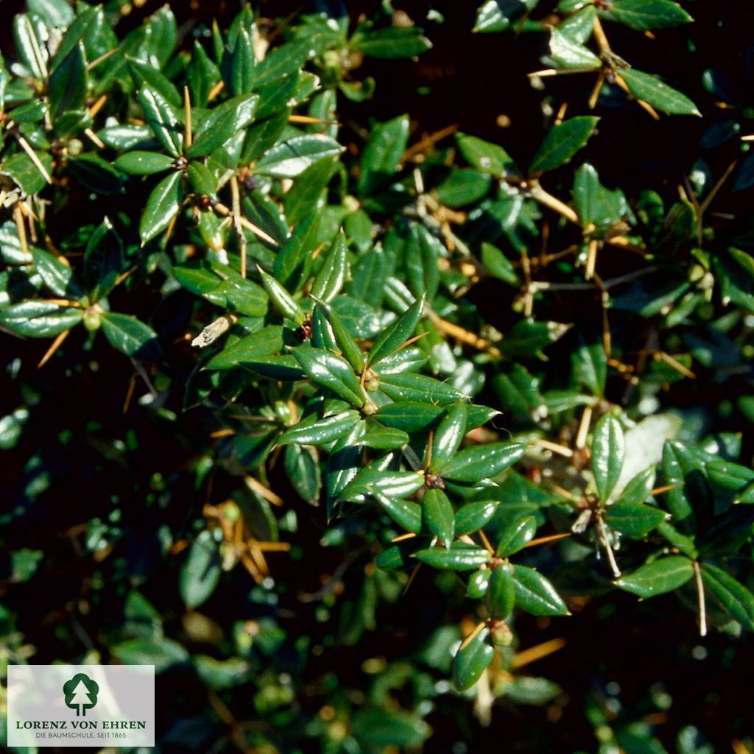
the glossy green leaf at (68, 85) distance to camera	29.5 cm.
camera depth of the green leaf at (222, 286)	26.8 cm.
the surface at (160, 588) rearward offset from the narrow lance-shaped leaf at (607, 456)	8.0 cm.
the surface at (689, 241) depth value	30.7 cm.
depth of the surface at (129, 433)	32.8 cm.
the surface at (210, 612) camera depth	39.9 cm.
